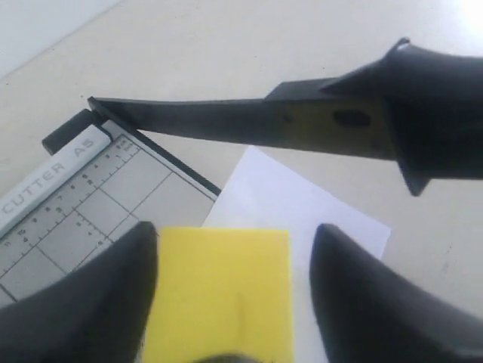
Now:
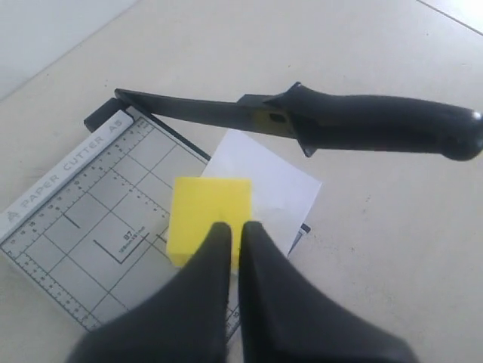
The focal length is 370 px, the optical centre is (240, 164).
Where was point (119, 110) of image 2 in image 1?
[91, 125]
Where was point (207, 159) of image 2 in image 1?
[216, 193]
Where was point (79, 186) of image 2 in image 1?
[25, 237]
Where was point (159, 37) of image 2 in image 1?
[153, 35]
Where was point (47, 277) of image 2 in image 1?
out of view
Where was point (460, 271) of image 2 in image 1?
out of view
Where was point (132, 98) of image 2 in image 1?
[111, 109]
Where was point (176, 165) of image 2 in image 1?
[169, 204]
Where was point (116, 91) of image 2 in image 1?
[90, 99]
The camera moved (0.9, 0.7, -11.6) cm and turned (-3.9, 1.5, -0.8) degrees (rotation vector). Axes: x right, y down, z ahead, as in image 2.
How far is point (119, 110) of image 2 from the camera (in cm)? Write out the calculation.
Same point in image 1: (91, 125)
Lens distortion: small
With the camera's turn undone = (91, 125) rotated by (3.9, -1.5, 0.8) degrees = (79, 97)
Shift in x = 79 - 119 = -40 px
Pixels from centre = 79 - 240 = -161 px
Depth = (focal length * move right - pixels from centre * move ahead) / shift = (370 * 0.9 - (-161) * (-11.6)) / (-40) = (333 - 1867.6) / (-40) = -1534.6 / (-40) = 38.4 cm
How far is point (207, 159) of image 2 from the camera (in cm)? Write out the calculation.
Same point in image 1: (216, 193)
Lens distortion: small
With the camera's turn undone = (216, 193) rotated by (3.9, -1.5, 0.8) degrees = (206, 167)
Shift in y = 167 - 159 = 8 px, too small to triangulate
Estimated depth ≈ 36.4 cm
